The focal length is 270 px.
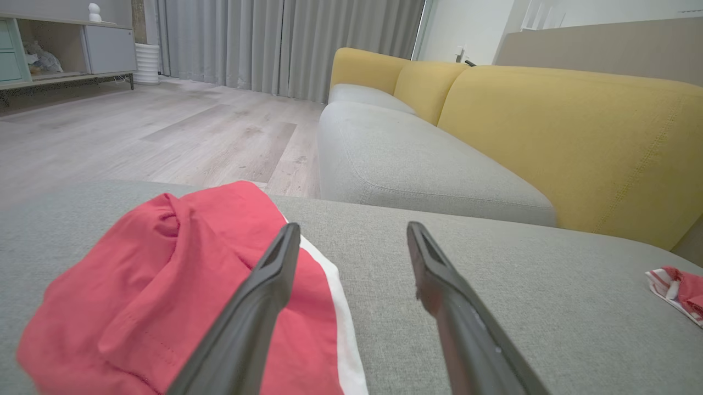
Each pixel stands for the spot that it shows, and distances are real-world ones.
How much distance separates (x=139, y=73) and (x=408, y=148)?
299.2 cm

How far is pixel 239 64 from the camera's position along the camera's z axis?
3228 millimetres

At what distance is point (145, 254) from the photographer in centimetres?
14.4

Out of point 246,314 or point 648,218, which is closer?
point 246,314

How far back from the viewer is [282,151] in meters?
1.61

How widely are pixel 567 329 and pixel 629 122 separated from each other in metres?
0.65

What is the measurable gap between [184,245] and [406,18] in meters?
3.85

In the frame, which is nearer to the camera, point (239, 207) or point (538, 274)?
point (239, 207)

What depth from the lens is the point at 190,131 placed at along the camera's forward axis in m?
1.62

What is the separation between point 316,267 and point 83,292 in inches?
4.89

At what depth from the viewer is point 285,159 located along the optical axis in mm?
1495

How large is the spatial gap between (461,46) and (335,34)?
1722 millimetres

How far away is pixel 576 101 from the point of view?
72.2 cm

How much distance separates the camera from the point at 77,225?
24.5 centimetres

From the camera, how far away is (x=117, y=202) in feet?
0.96

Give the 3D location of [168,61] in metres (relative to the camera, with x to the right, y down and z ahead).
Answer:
(-2.191, -1.794, 3.131)

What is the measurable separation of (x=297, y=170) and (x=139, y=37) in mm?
2513

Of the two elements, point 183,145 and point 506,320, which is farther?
point 183,145

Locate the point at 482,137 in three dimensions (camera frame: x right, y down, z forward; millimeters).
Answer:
(557, -307, 1124)

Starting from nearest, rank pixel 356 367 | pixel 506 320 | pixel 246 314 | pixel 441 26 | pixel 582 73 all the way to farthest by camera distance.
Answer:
pixel 246 314 < pixel 356 367 < pixel 506 320 < pixel 582 73 < pixel 441 26

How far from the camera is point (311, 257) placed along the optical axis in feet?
0.65

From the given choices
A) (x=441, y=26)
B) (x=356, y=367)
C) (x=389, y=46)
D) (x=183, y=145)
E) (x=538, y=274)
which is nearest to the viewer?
(x=356, y=367)

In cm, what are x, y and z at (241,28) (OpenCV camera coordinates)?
(-127.7, -211.6, 305.5)
